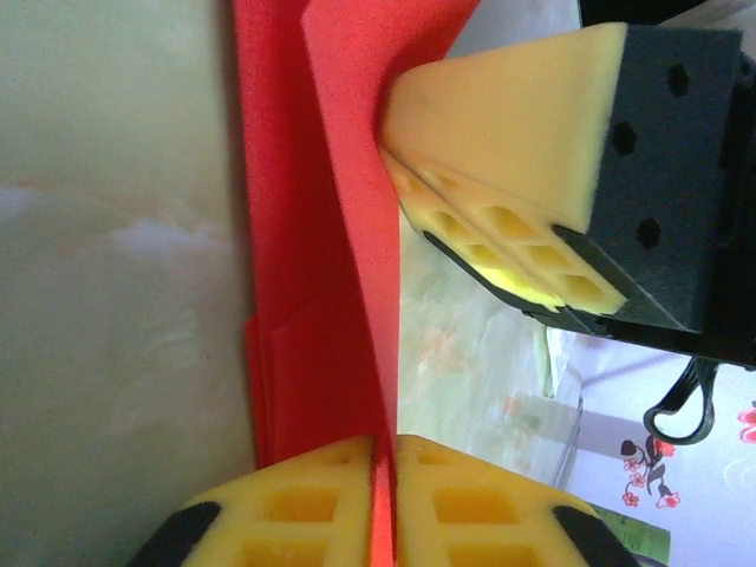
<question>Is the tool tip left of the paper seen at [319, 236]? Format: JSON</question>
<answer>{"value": false}</answer>
